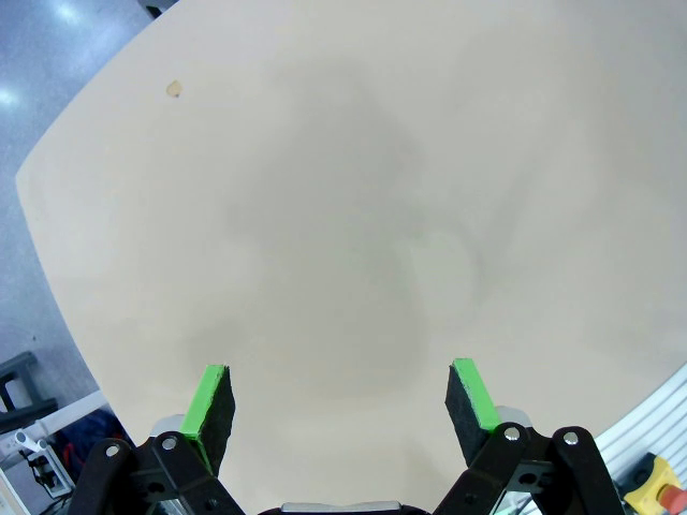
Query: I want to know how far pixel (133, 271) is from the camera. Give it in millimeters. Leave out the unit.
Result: 340
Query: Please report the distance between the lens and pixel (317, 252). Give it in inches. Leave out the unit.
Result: 12.3
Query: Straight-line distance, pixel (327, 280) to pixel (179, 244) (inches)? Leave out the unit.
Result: 5.5
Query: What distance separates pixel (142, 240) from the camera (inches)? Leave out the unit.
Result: 13.3
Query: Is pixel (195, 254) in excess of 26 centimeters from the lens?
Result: yes
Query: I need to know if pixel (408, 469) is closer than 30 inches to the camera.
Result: yes
